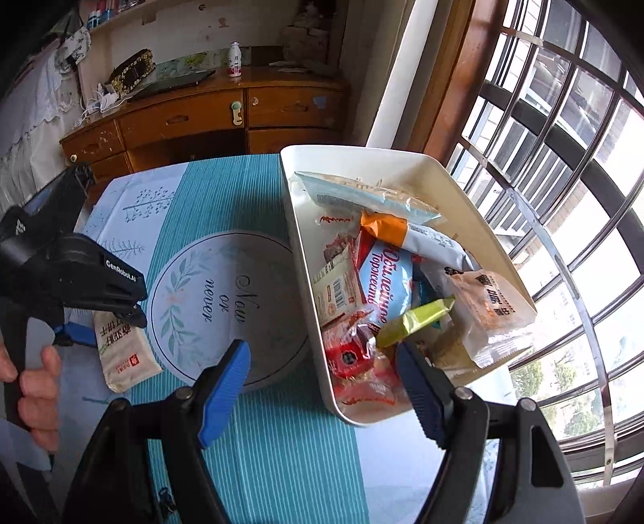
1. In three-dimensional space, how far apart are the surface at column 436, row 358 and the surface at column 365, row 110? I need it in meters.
Around 0.658 m, point to point.
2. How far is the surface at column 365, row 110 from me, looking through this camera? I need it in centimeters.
Close to 57.5 cm.
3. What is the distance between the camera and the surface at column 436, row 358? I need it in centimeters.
Depth: 22.1 cm.
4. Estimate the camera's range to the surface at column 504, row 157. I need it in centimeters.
Somewhere near 41.6 cm.
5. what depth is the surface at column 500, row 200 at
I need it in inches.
About 17.9 in.
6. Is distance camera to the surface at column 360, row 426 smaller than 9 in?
yes
